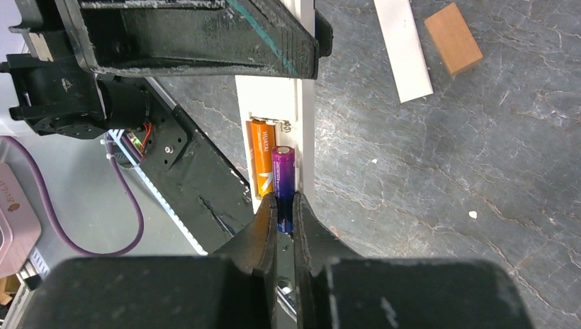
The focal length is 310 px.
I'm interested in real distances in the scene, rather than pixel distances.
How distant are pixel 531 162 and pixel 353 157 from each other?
14.8 cm

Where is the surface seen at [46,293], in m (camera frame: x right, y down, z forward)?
(-0.025, 0.013, 0.031)

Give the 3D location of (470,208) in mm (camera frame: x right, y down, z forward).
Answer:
(161, 39, 271)

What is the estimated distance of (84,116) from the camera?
322 millimetres

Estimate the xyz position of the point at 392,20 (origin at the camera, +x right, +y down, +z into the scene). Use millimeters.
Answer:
(95, -133, 281)

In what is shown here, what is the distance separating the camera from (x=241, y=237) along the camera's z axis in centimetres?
9.1

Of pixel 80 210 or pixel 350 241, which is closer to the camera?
pixel 350 241

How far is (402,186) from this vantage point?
29.5cm

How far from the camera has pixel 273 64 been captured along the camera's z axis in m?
0.110

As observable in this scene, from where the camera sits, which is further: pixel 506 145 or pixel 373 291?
pixel 506 145

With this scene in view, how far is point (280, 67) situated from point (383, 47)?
21.6 cm

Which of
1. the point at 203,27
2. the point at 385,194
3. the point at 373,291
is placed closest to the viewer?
the point at 373,291

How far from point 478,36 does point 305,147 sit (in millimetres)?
216

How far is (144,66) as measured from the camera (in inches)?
4.49

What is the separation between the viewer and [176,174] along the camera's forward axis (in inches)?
16.47

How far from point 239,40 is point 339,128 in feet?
0.720

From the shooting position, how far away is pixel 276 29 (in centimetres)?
10.3

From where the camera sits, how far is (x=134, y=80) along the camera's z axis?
419mm

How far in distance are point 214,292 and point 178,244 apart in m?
0.437

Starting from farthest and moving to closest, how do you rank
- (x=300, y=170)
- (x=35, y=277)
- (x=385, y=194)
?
(x=35, y=277), (x=385, y=194), (x=300, y=170)

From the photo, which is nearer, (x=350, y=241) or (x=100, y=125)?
(x=350, y=241)

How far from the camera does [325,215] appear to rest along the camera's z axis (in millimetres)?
333

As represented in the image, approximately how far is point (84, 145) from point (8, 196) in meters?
0.228
